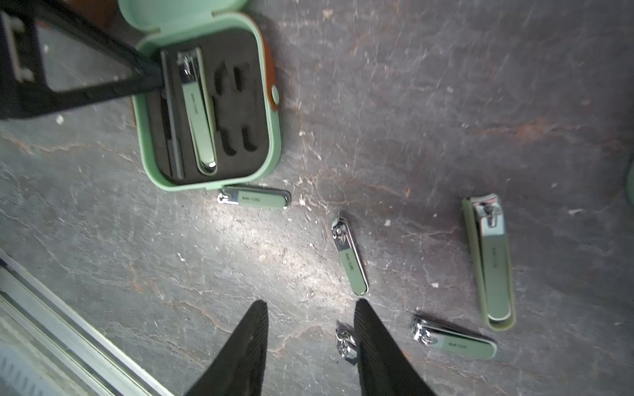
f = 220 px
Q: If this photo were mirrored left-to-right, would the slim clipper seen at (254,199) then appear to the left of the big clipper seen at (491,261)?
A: no
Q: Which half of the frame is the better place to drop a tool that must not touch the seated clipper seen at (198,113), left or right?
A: right
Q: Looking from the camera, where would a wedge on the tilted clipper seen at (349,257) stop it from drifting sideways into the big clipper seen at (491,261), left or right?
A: right
